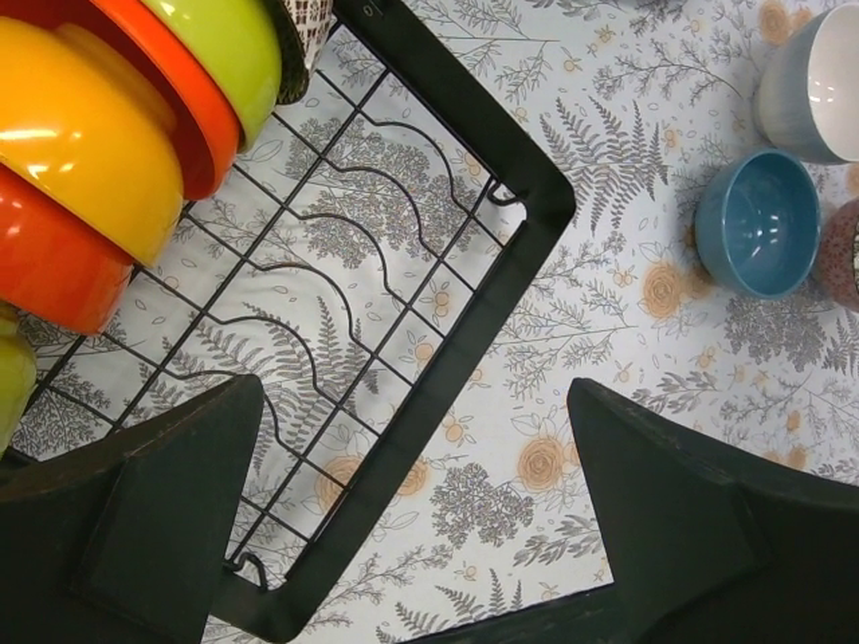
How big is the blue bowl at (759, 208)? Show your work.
Actual size ~ 11.3 cm
Edges: (758, 152), (758, 297)
Apparent size = 297 - 152 = 145 px
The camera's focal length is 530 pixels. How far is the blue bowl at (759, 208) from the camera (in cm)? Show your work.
Depth = focal length * actual size / apparent size = 530 * 11.3 / 145 = 41.3 cm
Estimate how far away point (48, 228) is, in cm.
17.2
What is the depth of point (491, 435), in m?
0.370
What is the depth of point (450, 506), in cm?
36.0
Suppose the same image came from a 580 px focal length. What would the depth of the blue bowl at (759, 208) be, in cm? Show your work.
Depth = focal length * actual size / apparent size = 580 * 11.3 / 145 = 45.2 cm
